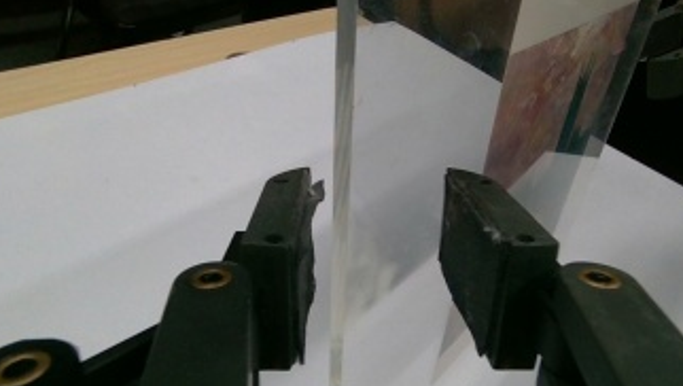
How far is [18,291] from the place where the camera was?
0.905 feet

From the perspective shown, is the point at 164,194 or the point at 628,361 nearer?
the point at 628,361

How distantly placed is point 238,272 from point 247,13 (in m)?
1.450

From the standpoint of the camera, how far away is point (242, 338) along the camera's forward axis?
0.061 meters

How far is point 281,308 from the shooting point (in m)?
0.080

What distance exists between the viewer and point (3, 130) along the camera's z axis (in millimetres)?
370

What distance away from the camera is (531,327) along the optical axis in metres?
0.081

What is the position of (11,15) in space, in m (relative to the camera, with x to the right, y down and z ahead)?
(-1.178, -0.633, 1.671)

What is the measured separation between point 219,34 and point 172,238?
35.8cm

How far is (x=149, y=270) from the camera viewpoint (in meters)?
0.304

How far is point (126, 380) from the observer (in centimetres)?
6.8

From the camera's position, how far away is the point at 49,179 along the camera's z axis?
34.4 centimetres

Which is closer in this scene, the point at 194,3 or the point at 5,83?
the point at 5,83

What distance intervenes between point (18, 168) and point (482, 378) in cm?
36.4

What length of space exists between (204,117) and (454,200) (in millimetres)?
373

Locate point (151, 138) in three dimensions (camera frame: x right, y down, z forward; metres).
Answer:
(-0.163, -0.046, 0.398)

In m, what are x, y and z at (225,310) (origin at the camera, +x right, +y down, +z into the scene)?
(-0.017, 0.017, 0.067)

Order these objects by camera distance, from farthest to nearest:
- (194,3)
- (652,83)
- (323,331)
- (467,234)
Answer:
(194,3), (323,331), (652,83), (467,234)

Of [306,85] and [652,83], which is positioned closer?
[652,83]

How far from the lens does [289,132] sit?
0.440 meters

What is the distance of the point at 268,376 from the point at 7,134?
28.9cm

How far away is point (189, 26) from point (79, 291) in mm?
1035

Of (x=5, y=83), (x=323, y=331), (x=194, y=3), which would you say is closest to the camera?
(x=323, y=331)
